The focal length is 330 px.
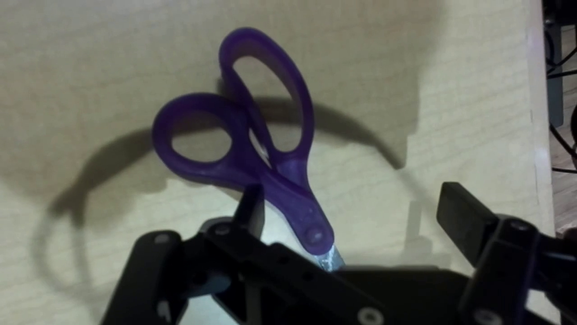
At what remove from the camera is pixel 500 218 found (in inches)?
4.98

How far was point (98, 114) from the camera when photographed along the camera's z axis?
0.15 metres

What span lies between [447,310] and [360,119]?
11.6 centimetres

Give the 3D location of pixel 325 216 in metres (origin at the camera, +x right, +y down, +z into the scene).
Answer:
(0.019, 0.029, 0.177)

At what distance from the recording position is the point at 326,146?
17.8 centimetres

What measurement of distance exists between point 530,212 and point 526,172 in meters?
0.03

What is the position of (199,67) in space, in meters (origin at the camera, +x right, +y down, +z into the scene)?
(-0.042, -0.045, 0.154)

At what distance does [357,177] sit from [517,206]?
0.401 feet

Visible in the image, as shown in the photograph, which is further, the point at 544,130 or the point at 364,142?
the point at 544,130

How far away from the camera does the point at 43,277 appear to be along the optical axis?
151 millimetres

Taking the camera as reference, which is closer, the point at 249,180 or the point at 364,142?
the point at 249,180

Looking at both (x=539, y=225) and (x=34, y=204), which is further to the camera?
(x=539, y=225)

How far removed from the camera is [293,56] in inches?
6.48

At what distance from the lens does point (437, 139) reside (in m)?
0.20

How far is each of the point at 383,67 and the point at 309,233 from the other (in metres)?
0.10

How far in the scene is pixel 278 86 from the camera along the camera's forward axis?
16.5cm

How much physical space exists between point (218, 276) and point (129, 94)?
91 millimetres

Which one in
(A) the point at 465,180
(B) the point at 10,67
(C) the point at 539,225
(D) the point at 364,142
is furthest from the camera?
(C) the point at 539,225

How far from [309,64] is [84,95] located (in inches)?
4.07

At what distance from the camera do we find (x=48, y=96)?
139 mm

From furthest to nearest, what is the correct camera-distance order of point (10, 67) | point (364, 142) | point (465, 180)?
point (465, 180)
point (364, 142)
point (10, 67)

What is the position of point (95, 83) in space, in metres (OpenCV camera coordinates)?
(-0.084, -0.034, 0.143)

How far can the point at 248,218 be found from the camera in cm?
12.4
